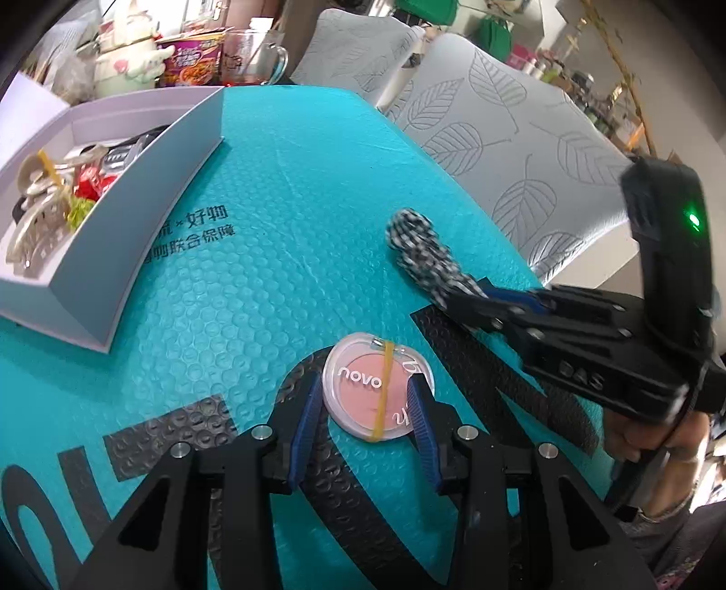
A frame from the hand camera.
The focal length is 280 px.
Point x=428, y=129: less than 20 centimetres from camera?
Nope.
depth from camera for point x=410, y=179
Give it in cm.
About 24.2 centimetres.
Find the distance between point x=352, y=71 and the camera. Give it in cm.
About 52.1 centimetres.
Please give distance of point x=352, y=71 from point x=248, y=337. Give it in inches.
About 28.7 inches.
